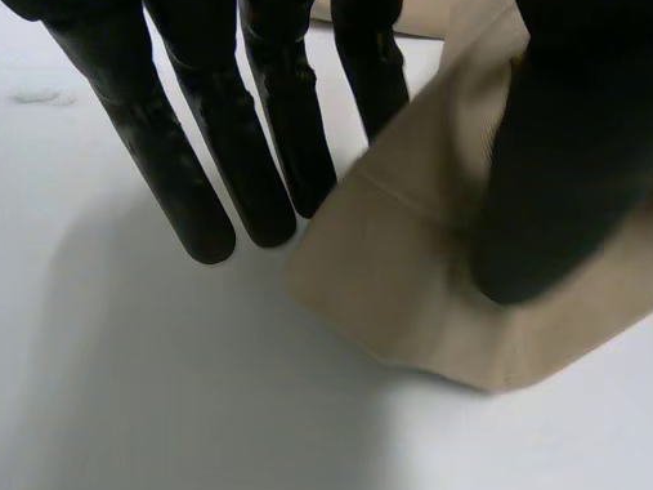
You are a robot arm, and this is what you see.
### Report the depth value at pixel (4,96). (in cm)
22.7cm.

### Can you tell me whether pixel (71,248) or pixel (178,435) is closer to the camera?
Pixel (178,435).

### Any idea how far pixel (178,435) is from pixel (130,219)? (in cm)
7.8cm.

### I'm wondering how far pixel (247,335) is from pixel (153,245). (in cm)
4.7cm.

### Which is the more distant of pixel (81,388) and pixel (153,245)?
Pixel (153,245).

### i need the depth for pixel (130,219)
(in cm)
17.0cm.

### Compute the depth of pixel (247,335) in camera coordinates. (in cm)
13.8cm.

